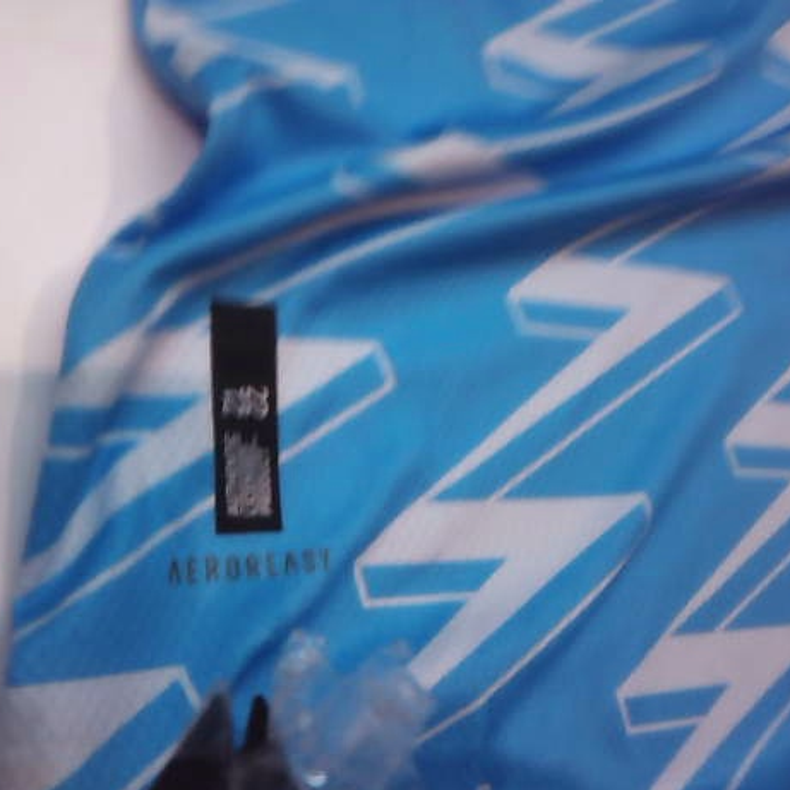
Spin the picture half a turn in its own plane. Which side of the black label @ (247, 430) is the jersey @ (525, 341) on then, left or right?
Answer:
Left.
If columns are counted from the image's left edge, is the black label @ (247, 430)'s column number minus the jersey @ (525, 341)'s negative or positive?
Answer:
Negative.
